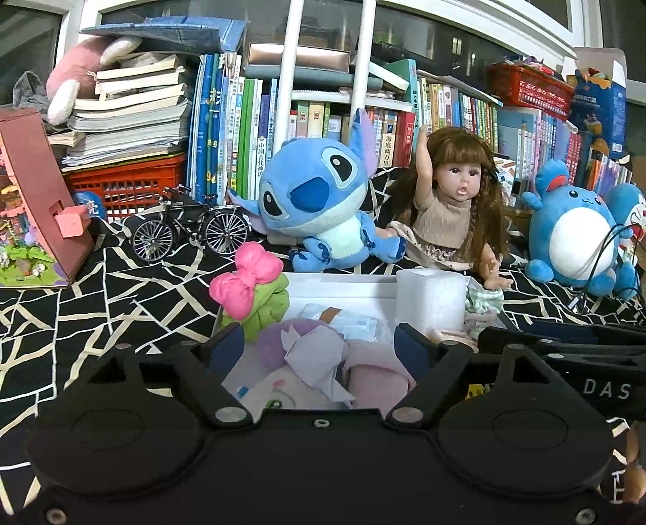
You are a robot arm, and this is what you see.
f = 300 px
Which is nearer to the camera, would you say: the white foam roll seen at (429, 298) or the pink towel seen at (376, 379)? The pink towel.
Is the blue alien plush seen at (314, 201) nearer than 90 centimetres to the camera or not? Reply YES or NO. YES.
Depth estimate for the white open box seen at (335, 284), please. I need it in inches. 13.6 inches.
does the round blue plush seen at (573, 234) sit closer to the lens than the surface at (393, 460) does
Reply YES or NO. NO.
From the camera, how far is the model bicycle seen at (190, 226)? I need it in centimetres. 42.0 centimetres.
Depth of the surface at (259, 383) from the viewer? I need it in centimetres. 19.4 centimetres.
